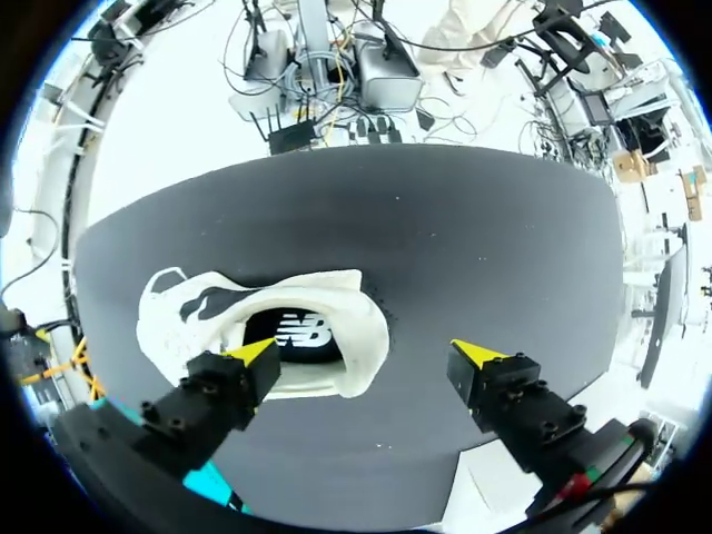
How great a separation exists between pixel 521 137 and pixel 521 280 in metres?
1.324

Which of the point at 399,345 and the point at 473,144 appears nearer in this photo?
the point at 399,345

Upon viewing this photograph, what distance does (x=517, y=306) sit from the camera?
0.757 ft

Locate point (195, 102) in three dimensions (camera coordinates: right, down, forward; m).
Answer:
(-1.050, -1.006, 0.937)

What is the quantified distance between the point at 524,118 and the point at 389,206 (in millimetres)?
1532

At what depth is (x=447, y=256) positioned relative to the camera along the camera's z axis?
22.7cm

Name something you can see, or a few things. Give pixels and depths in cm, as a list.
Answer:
- dark insole [298,330]: 18.9 cm

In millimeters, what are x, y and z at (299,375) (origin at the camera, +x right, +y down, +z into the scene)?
(-48, 88, 163)

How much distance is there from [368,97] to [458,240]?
2.700 feet

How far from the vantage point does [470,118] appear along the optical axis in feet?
3.258

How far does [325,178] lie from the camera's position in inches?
8.77

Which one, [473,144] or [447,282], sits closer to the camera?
[447,282]

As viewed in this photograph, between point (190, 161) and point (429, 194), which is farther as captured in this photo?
point (190, 161)

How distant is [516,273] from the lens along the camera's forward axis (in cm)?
23.0

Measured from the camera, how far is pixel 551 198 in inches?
9.11

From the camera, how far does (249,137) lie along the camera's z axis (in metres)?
0.933

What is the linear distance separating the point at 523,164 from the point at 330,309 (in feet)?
0.947

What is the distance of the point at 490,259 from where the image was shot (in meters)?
0.229
